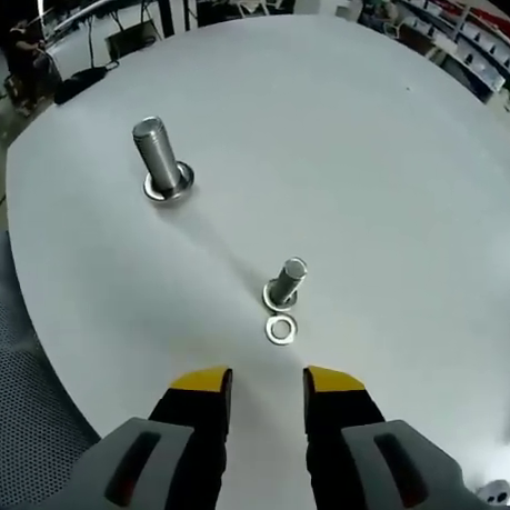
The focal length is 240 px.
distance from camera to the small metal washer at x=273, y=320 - 5 in.
